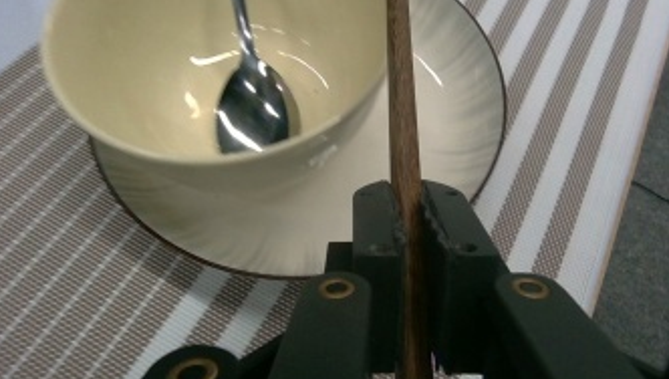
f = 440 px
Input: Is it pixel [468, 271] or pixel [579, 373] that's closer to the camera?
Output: pixel [579, 373]
